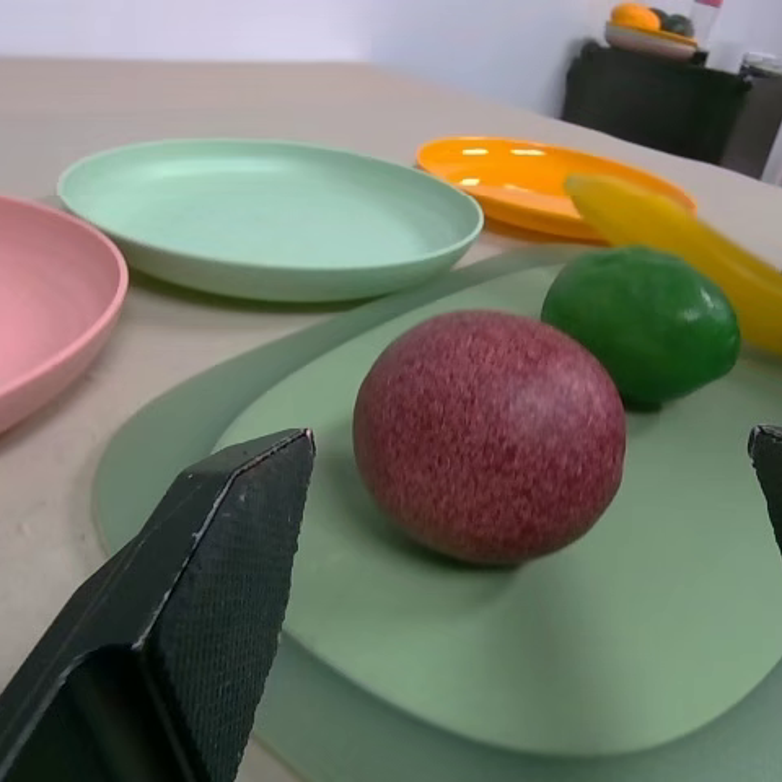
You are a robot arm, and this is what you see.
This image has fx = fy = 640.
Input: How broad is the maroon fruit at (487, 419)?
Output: 0.058 metres.
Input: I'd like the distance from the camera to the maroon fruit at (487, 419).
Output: 0.125 metres.
